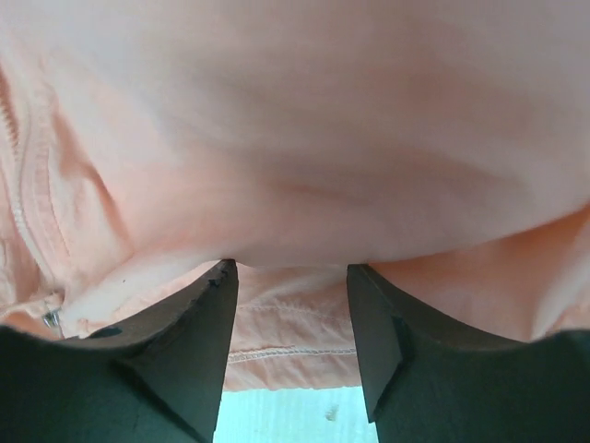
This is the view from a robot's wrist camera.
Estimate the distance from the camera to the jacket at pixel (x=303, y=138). 136 mm
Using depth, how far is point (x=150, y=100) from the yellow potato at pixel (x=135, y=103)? This photo doesn't show any yellow potato.
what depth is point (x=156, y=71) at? 148 mm
